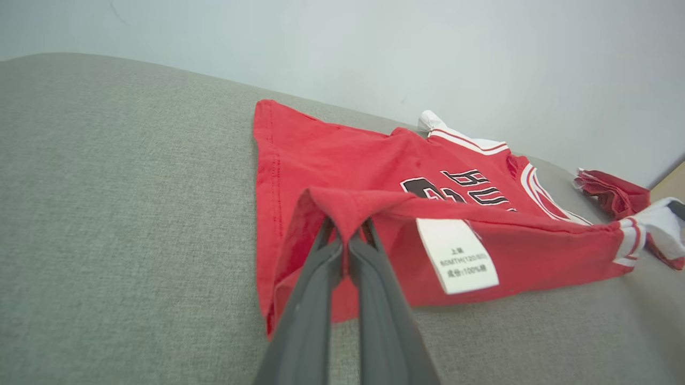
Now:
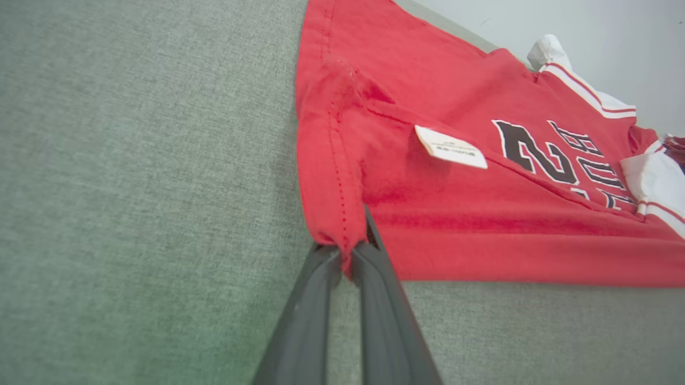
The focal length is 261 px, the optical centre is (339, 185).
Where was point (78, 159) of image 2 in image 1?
out of view
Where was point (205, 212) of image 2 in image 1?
out of view
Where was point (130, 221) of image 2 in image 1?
out of view
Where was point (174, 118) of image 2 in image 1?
[99, 341]
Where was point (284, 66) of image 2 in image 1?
[203, 245]
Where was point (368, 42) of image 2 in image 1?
[281, 191]
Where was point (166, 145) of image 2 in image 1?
[93, 372]
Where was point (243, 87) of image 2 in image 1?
[164, 284]
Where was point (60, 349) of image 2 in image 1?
out of view
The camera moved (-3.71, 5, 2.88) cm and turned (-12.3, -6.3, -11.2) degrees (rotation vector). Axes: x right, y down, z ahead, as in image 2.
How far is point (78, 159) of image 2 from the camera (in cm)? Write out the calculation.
Same point in image 1: out of view, so can't triangulate
Depth by eye ≈ 8.6 cm
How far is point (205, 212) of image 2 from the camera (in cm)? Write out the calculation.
Same point in image 1: out of view, so can't triangulate
Depth by eye ≈ 9.4 cm
